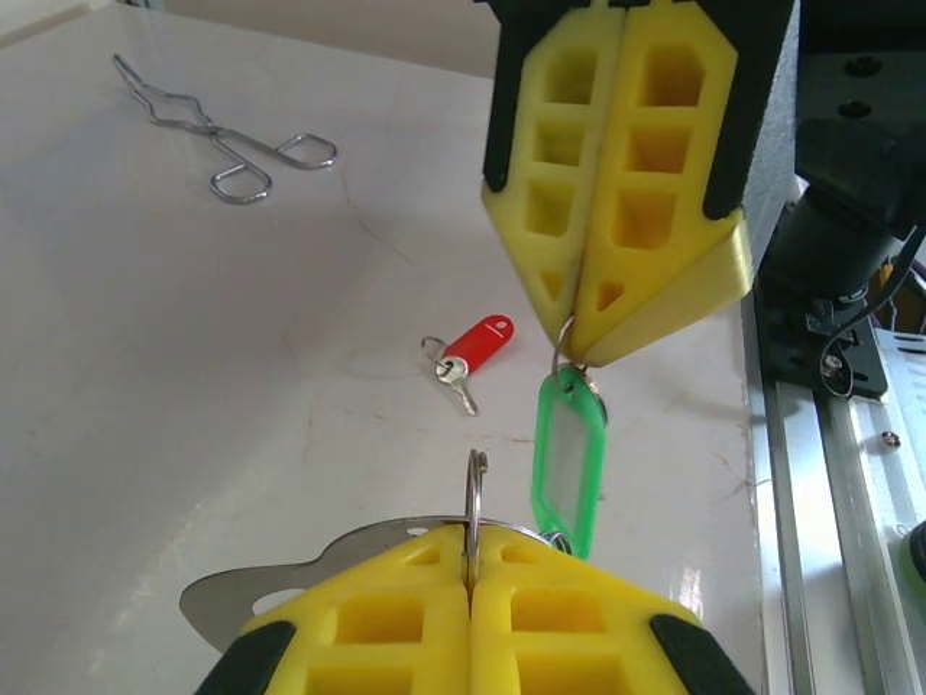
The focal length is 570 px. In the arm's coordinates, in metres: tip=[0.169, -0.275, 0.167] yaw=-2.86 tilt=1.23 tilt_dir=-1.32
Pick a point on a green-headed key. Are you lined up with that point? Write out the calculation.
Green-headed key: at (567, 464)
Where the gripper would land if lowered vertically: below the image
Gap right in the image ≈ 0.020 m
Gap up in the image ≈ 0.023 m
Image right, in the arm's axes = (cos(yaw), sin(yaw)) = (cos(-2.86), sin(-2.86)) = (-0.961, -0.278)
Image up, in the arm's axes = (-sin(yaw), cos(yaw)) = (0.278, -0.961)
Move = gap right * image right + gap up * image up = 0.020 * (-0.961, -0.278) + 0.023 * (0.278, -0.961) = (-0.013, -0.028) m
New position = tip + move = (0.169, -0.275) + (-0.013, -0.028) = (0.156, -0.303) m
Length of the move = sqrt((-0.013)^2 + (-0.028)^2) = 0.031 m
Lined up (within 0.02 m)? 0.031 >= 0.02, so no
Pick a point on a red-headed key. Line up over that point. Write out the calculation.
Red-headed key: at (475, 345)
Where the gripper would land if lowered vertically: below the image
Gap right in the image ≈ 0.013 m
Gap up in the image ≈ 0.187 m
Image right, in the arm's axes = (cos(yaw), sin(yaw)) = (cos(-2.86), sin(-2.86)) = (-0.961, -0.278)
Image up, in the arm's axes = (-sin(yaw), cos(yaw)) = (0.278, -0.961)
Move = gap right * image right + gap up * image up = 0.013 * (-0.961, -0.278) + 0.187 * (0.278, -0.961) = (0.039, -0.183) m
New position = tip + move = (0.169, -0.275) + (0.039, -0.183) = (0.208, -0.458) m
Length of the move = sqrt(0.039^2 + (-0.183)^2) = 0.187 m
Lined up before the move (within 0.02 m)? 0.187 >= 0.02, so no
